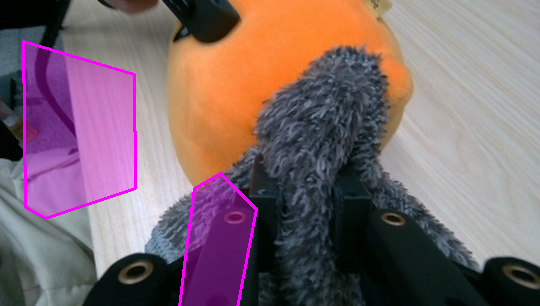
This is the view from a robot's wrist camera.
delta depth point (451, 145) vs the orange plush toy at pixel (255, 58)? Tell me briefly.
Around 0.079 m deeper.
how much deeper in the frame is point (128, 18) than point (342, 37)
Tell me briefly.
Estimated 0.165 m.
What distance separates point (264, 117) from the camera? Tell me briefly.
I'd estimate 0.087 m.
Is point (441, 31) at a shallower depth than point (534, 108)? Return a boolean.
False
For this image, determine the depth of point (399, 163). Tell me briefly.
I'd say 0.187 m.
